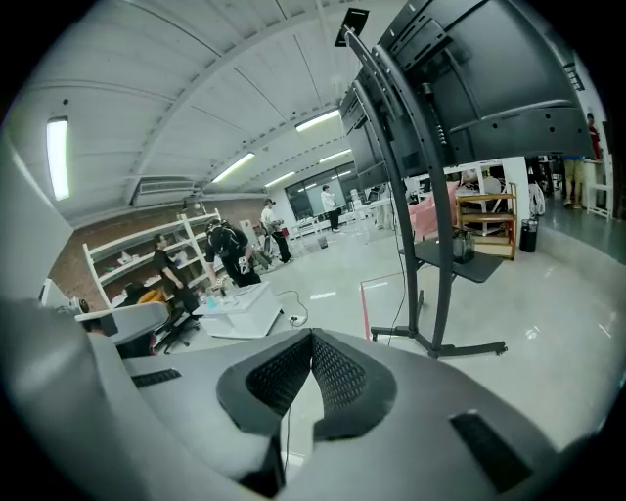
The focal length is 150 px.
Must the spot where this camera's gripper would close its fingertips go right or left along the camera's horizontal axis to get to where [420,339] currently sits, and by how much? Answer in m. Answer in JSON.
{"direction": "right", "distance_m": 0.673}

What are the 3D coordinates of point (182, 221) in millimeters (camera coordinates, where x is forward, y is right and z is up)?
(2445, -2671, 667)

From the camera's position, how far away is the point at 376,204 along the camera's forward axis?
267.0cm

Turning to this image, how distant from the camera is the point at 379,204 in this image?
266.0 centimetres

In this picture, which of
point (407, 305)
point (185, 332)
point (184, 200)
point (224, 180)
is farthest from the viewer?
point (224, 180)

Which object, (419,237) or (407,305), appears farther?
(419,237)

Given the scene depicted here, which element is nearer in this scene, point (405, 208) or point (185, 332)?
point (405, 208)

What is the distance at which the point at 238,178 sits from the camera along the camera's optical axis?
4192mm

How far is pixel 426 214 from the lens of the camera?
5.262ft

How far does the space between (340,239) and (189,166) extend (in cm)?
403.3

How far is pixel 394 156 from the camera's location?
0.558 metres

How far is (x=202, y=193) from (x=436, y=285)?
4983mm

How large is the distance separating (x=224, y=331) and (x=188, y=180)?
3398mm

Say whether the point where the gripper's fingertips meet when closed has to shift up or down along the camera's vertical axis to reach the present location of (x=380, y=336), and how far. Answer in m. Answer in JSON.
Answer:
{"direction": "down", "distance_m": 0.547}

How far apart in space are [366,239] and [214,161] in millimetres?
3805

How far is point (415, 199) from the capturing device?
126.59 inches

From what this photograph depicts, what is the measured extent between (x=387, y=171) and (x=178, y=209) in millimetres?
3961

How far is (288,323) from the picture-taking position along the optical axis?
4.849 ft

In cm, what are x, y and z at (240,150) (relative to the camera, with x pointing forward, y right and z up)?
(270.3, -159.5, 230.3)

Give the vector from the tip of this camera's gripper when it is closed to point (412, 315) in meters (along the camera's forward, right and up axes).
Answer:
(0.618, 0.585, -0.303)

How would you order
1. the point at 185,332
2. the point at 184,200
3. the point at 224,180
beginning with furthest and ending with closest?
the point at 224,180
the point at 184,200
the point at 185,332

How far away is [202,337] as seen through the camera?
164.0 cm

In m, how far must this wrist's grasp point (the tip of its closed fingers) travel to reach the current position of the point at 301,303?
1.759

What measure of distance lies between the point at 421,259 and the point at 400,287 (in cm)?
90.0

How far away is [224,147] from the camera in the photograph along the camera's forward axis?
233.4cm

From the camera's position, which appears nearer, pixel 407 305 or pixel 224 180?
pixel 407 305

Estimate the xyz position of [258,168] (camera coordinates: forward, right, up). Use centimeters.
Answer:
(413.3, -167.5, 267.6)
